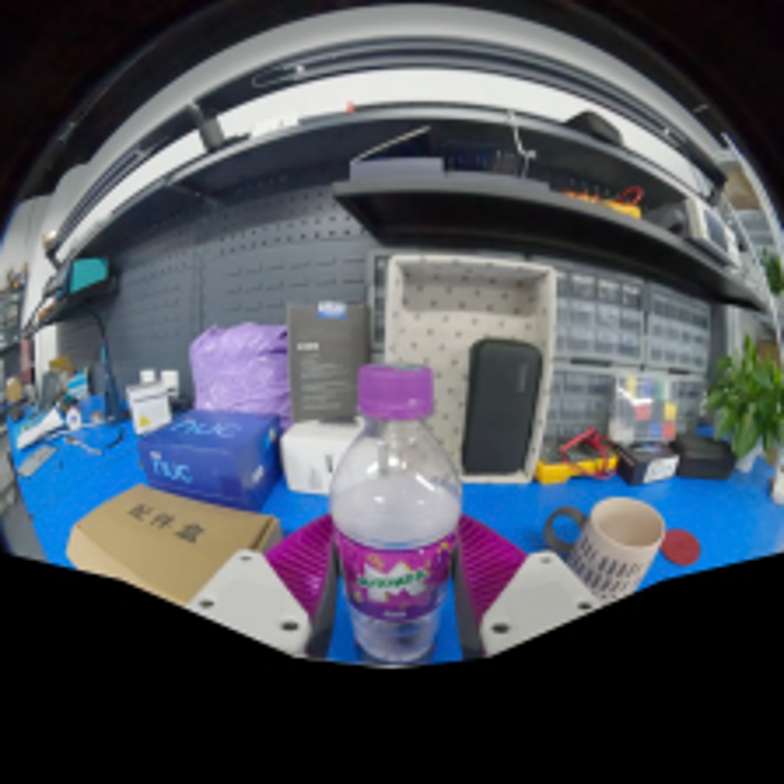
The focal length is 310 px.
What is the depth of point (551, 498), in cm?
40.7
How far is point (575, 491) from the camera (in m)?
0.416
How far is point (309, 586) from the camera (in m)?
0.085
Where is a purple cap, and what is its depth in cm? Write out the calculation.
Position in the image: (386, 390)
Endpoints: (358, 392), (432, 392)
Size in pixels = 432 - 358 = 74 px
Real size ≈ 2.7 cm
Depth = focal length * real size / size in pixels = 310 * 2.7 / 74 = 11.3 cm
